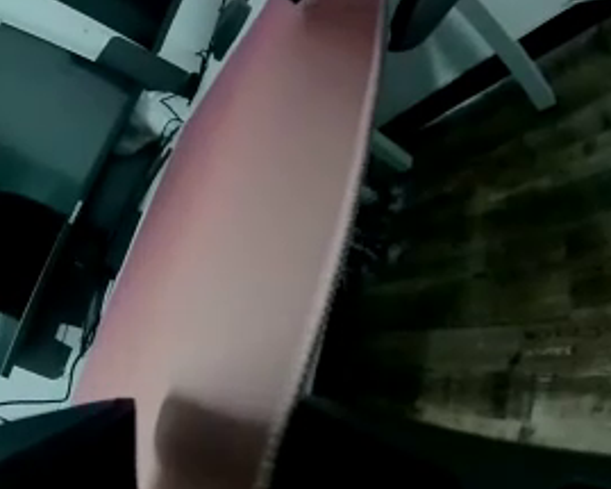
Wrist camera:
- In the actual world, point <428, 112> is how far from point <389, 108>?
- Around 14.4 cm, point to point.
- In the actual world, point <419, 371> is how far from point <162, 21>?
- Around 109.8 cm, point to point.
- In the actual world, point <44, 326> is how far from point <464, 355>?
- Around 96.5 cm, point to point.
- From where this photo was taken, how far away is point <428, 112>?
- Approximately 120.7 cm.
